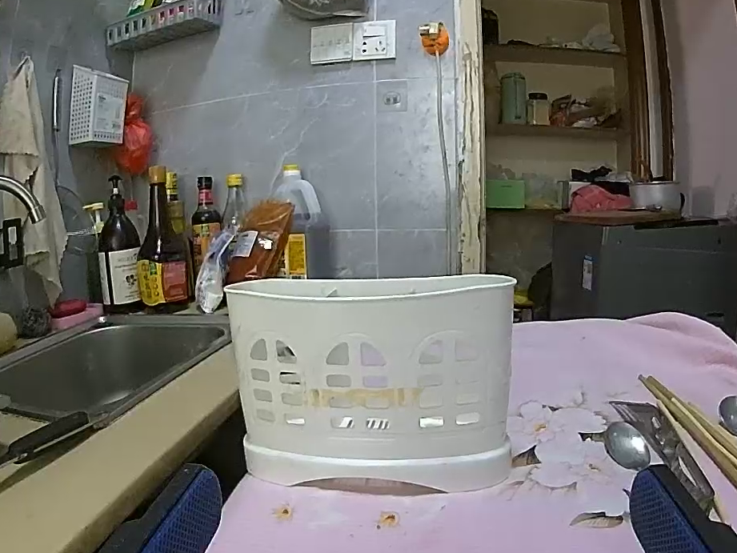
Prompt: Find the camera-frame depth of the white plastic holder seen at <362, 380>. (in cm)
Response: 29 cm

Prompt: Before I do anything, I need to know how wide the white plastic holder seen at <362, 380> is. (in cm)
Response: 18 cm

